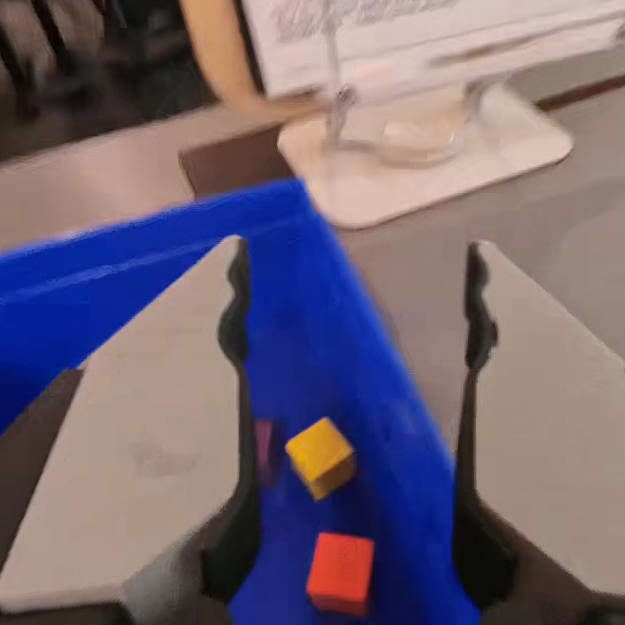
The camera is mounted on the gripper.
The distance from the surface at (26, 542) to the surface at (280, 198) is 27.8 cm.
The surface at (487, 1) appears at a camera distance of 34.4 cm.
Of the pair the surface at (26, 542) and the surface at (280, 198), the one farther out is the surface at (280, 198).
